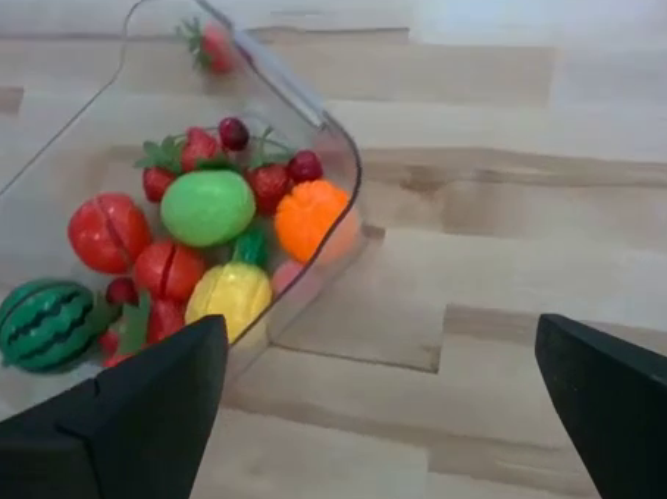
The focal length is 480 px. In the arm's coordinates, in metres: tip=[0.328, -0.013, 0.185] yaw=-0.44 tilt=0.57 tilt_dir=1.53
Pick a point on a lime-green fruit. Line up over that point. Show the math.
Lime-green fruit: pixel (207, 206)
Spot straight below the gripper: (445, 334)
Offset right in the image ≈ -0.131 m
Offset up in the image ≈ 0.073 m
Image right, in the arm's axes = (cos(yaw), sin(yaw)) = (cos(-0.44), sin(-0.44)) = (0.905, -0.426)
Image up, in the arm's axes = (-sin(yaw), cos(yaw)) = (0.426, 0.905)
Move = offset right × image right + offset up × image up = -0.131 × (0.905, -0.426) + 0.073 × (0.426, 0.905) = (-0.087, 0.122) m
Target = tip + move = (0.328, -0.013) + (-0.087, 0.122) = (0.241, 0.109) m
Distance to move = √((-0.087)² + 0.122²) = 0.150 m
Lined up to begin with (within 0.02 m)? 0.150 ≥ 0.02, so no
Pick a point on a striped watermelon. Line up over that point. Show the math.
Striped watermelon: pixel (53, 319)
Spot straight below the gripper: (445, 334)
Offset right in the image ≈ -0.232 m
Offset up in the image ≈ 0.008 m
Image right, in the arm's axes = (cos(yaw), sin(yaw)) = (cos(-0.44), sin(-0.44)) = (0.905, -0.426)
Image up, in the arm's axes = (-sin(yaw), cos(yaw)) = (0.426, 0.905)
Move = offset right × image right + offset up × image up = -0.232 × (0.905, -0.426) + 0.008 × (0.426, 0.905) = (-0.207, 0.106) m
Target = tip + move = (0.328, -0.013) + (-0.207, 0.106) = (0.121, 0.093) m
Distance to move = √((-0.207)² + 0.106²) = 0.233 m
Lined up to begin with (within 0.02 m)? 0.233 ≥ 0.02, so no
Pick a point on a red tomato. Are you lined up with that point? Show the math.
Red tomato: pixel (109, 231)
Spot straight below the gripper: (445, 334)
Offset right in the image ≈ -0.202 m
Offset up in the image ≈ 0.063 m
Image right, in the arm's axes = (cos(yaw), sin(yaw)) = (cos(-0.44), sin(-0.44)) = (0.905, -0.426)
Image up, in the arm's axes = (-sin(yaw), cos(yaw)) = (0.426, 0.905)
Move = offset right × image right + offset up × image up = -0.202 × (0.905, -0.426) + 0.063 × (0.426, 0.905) = (-0.156, 0.143) m
Target = tip + move = (0.328, -0.013) + (-0.156, 0.143) = (0.172, 0.130) m
Distance to move = √((-0.156)² + 0.143²) = 0.212 m
Lined up (within 0.02 m)? 0.212 ≥ 0.02, so no
